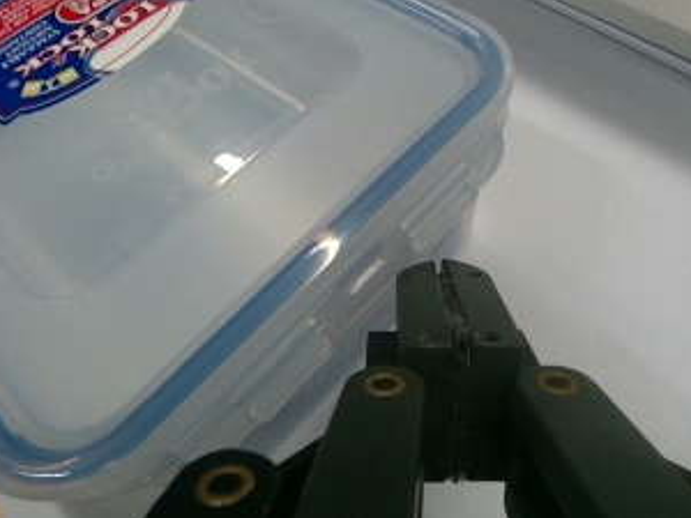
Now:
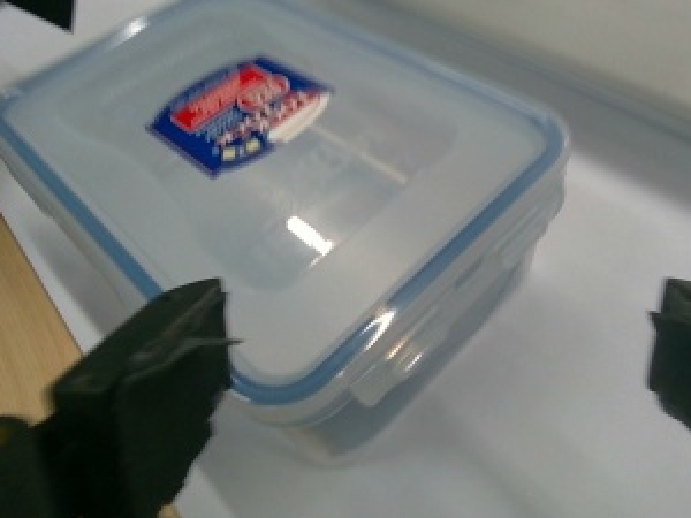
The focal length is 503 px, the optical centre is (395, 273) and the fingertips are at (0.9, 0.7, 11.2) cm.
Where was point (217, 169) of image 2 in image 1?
[12, 109]
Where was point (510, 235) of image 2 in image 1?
[425, 205]
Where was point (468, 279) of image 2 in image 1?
[362, 272]
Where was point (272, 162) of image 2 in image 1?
[95, 98]
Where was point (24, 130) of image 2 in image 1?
out of view
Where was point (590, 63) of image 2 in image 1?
out of view
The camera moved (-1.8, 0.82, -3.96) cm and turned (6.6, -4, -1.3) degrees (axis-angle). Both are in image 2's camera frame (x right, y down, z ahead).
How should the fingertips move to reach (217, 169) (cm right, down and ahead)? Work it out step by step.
Same point in image 1: (12, 109)
Lens distortion: small
Corrected for the turn = (12, 109) rotated by (-6.6, 4, 1.3) degrees = (78, 170)
Shift in x = 78 - 217 = -139 px
Pixels from centre = 78 - 395 = -317 px
Depth = (focal length · move right - pixels from centre · move ahead) / shift = (503 · (-1.8) - (-317) · (-3.96)) / (-139) = (-905.4 - 1255.32) / (-139) = -2160.72 / (-139) = 15.5 cm
Right of the camera = (x - centre x) · depth / focal length = (217 - 395) · 15.5 / 503 = -5.5 cm
Down from the camera = (y - centre y) · depth / focal length = (169 - 273) · 15.5 / 503 = -3.2 cm
From the fingertips = (right, down, depth) - fingertips = (-5.5, -3.2, 15.5) - (0.9, 0.7, 11.2) = (-6.4, -3.9, 4.3) cm
Between the fingers? no
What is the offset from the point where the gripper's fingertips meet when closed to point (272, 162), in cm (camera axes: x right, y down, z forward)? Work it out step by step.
Same point in image 1: (95, 98)
Lens distortion: small
Corrected for the turn = (95, 98) rotated by (-6.6, 4, 1.3) degrees = (152, 160)
Shift in x = 152 - 272 = -120 px
Pixels from centre = 152 - 395 = -243 px
Depth = (focal length · move right - pixels from centre · move ahead) / shift = (503 · (-1.8) - (-243) · (-3.96)) / (-120) = (-905.4 - 962.28) / (-120) = -1867.68 / (-120) = 15.6 cm
Right of the camera = (x - centre x) · depth / focal length = (272 - 395) · 15.6 / 503 = -3.8 cm
Down from the camera = (y - centre y) · depth / focal length = (162 - 273) · 15.6 / 503 = -3.4 cm
From the fingertips = (right, down, depth) - fingertips = (-3.8, -3.4, 15.6) - (0.9, 0.7, 11.2) = (-4.7, -4.1, 4.4) cm
Between the fingers? no
